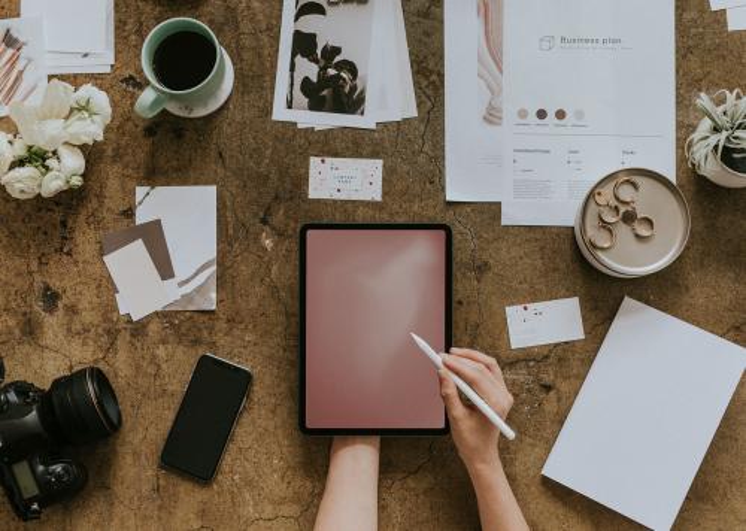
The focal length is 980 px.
* **line length the business card at 545,322 to the green ceramic mug at 176,96:** 50.2 centimeters
* **est. distance the blank paper at 136,279 to the digital tablet at 372,328:** 29.0 centimeters
* **the green ceramic mug at 176,96 width estimate:** 9.4 centimeters
* **the scattered paper scrap at 187,239 to the black smartphone at 206,418 dist:** 21.3 centimeters
* **the blank paper at 136,279 real width:** 5.3 centimeters
* **width across the digital tablet at 372,328:** 17.2 centimeters
